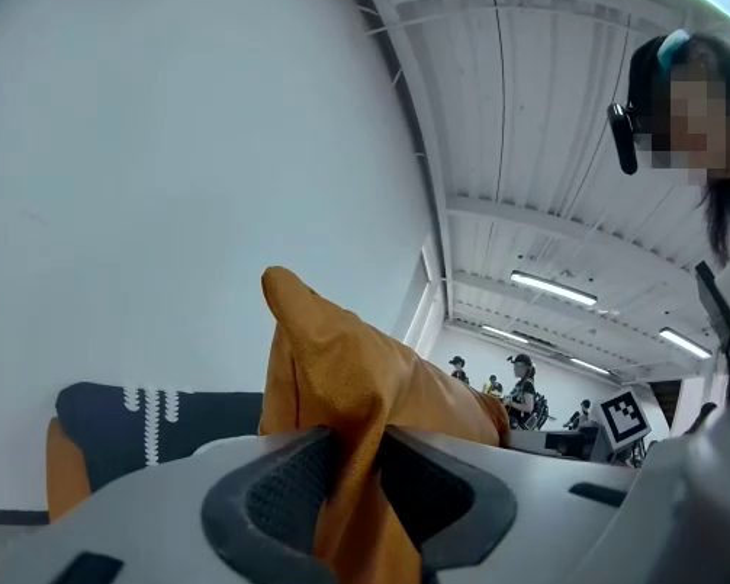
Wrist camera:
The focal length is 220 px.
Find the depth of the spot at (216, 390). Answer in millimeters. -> 691 mm
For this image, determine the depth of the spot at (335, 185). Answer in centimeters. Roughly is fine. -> 106 cm
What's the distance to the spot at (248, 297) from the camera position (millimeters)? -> 765 mm
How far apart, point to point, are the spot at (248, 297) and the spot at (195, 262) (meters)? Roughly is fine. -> 0.25 m
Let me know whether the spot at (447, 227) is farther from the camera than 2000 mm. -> yes
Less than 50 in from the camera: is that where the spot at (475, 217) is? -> no
